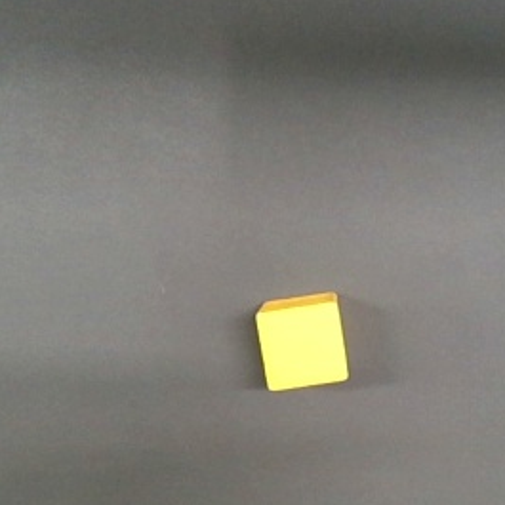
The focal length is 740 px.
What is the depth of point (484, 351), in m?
0.500
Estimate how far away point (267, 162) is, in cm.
48.7
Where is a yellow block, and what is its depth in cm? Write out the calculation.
Position in the image: (300, 336)
Edge pixels: (295, 299), (308, 385)
Apparent size = √((308 - 295)² + (385 - 299)²) = 87 px
Actual size ≈ 5.4 cm
Distance from the camera = focal length × actual size / apparent size = 740 × 5.4 / 87 = 45.9 cm
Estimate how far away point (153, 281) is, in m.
0.499
